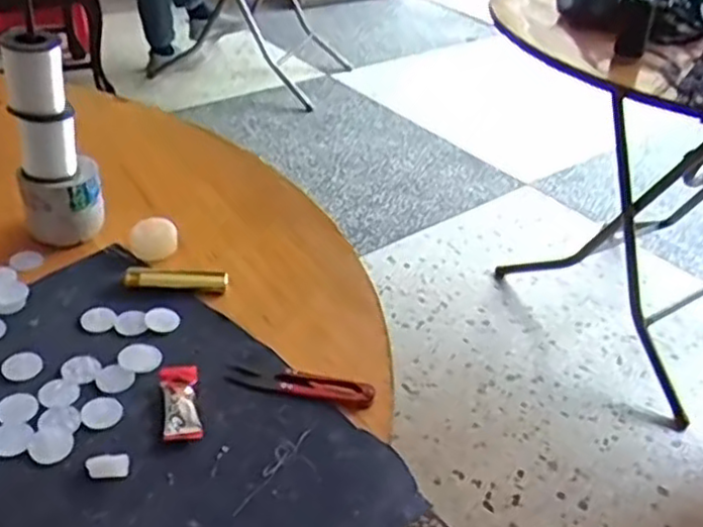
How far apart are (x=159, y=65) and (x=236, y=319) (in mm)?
2134

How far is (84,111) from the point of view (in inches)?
32.52

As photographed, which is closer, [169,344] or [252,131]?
[169,344]

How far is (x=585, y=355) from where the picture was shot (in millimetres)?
1657

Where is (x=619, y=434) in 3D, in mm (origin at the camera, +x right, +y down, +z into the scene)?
(545, 348, 1481)

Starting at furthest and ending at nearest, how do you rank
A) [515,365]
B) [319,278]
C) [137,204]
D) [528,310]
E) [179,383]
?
[528,310]
[515,365]
[137,204]
[319,278]
[179,383]

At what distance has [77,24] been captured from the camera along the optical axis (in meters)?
2.35

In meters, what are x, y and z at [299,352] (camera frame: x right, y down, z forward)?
(-0.039, 0.068, 0.564)

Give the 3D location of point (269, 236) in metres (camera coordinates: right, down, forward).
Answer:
(-0.074, -0.024, 0.672)

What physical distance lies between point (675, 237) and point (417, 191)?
32.40 inches

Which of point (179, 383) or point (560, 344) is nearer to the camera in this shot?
point (179, 383)

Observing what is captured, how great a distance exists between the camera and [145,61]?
2.49m

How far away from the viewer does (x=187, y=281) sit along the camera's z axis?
601 millimetres

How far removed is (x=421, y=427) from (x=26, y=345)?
3.255 feet

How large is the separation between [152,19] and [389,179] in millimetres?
1001

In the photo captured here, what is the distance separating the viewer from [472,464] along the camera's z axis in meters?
1.37

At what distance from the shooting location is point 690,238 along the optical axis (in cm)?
222.6

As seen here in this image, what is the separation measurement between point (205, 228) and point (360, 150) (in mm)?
1557

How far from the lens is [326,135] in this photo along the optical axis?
2244 millimetres

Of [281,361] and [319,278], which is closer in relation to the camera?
[281,361]

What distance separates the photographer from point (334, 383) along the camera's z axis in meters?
0.53

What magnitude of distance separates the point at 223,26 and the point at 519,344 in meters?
1.48

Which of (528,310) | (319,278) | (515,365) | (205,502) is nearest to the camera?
(205,502)
